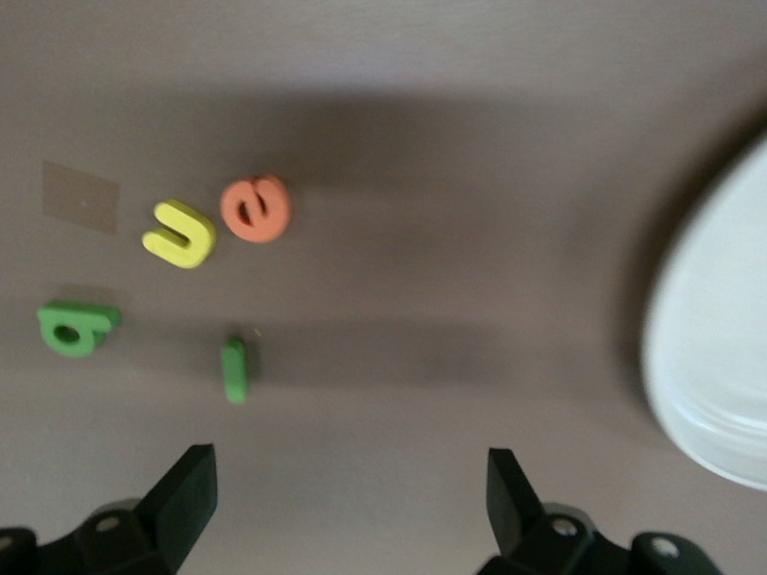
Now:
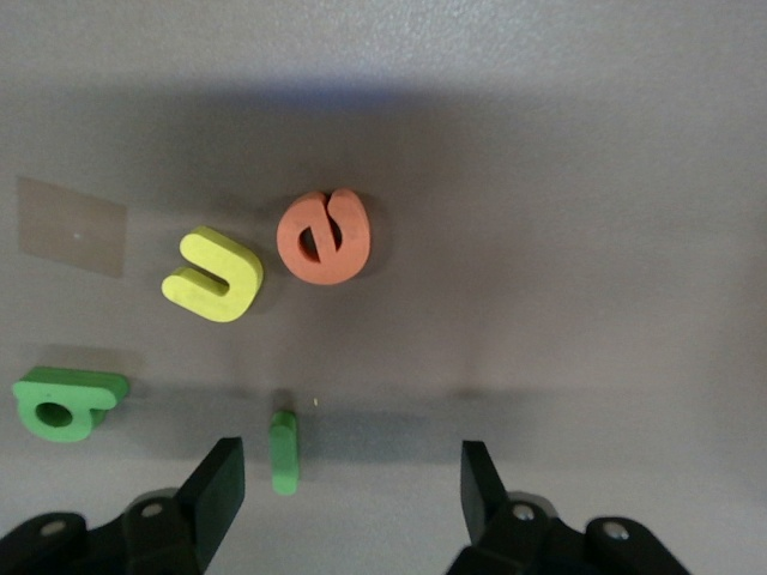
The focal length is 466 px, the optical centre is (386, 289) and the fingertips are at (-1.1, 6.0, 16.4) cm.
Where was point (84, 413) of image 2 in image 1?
[88, 335]
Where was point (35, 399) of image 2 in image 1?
[53, 322]
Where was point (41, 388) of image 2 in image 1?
[57, 314]
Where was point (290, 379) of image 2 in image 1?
[237, 312]
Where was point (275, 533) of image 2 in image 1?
[230, 438]
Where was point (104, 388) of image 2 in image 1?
[103, 316]
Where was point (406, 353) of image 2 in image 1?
[323, 295]
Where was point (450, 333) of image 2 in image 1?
[354, 280]
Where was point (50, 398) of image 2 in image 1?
[64, 322]
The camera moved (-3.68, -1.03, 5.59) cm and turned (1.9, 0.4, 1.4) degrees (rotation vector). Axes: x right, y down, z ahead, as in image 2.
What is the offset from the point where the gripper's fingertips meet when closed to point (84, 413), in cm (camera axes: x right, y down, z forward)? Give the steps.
Match in image 1: (88, 335)
Lens distortion: small
With the camera's turn undone = (88, 335) rotated by (-1.9, -0.4, -1.4) degrees = (84, 358)
Parallax in y = 358 - 413 = -55 px
Pixels from centre = 358 - 289 = 69 px
Depth = (focal length * move down - pixels from centre * move ahead) / parallax = (466 * (-1.03) - 69 * 5.59) / (-55) = (-479.98 - 385.71) / (-55) = -865.69 / (-55) = 15.7 cm
Right of the camera: about -10.3 cm
Down from the camera: about 4.3 cm
From the fingertips = (right, down, depth) - fingertips = (-10.3, 4.3, 15.7) - (-1.1, 6.0, 16.4) = (-9.2, -1.7, -0.7) cm
Between the fingers? no
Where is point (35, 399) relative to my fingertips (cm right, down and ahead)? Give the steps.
Match in image 1: (53, 322)
Lens distortion: small
With the camera's turn undone = (53, 322) rotated by (-1.9, -0.4, -1.4) degrees = (48, 346)
Parallax in y = 346 - 399 = -53 px
Pixels from centre = 346 - 289 = 57 px
Depth = (focal length * move down - pixels from centre * move ahead) / parallax = (466 * (-1.03) - 57 * 5.59) / (-53) = (-479.98 - 318.63) / (-53) = -798.61 / (-53) = 15.1 cm
Right of the camera = (x - centre x) * depth / focal length = (35 - 386) * 15.1 / 466 = -11.4 cm
Down from the camera = (y - centre y) * depth / focal length = (399 - 289) * 15.1 / 466 = 3.6 cm
From the fingertips = (right, down, depth) - fingertips = (-11.4, 3.6, 15.1) - (-1.1, 6.0, 16.4) = (-10.3, -2.4, -1.3) cm
Between the fingers? no
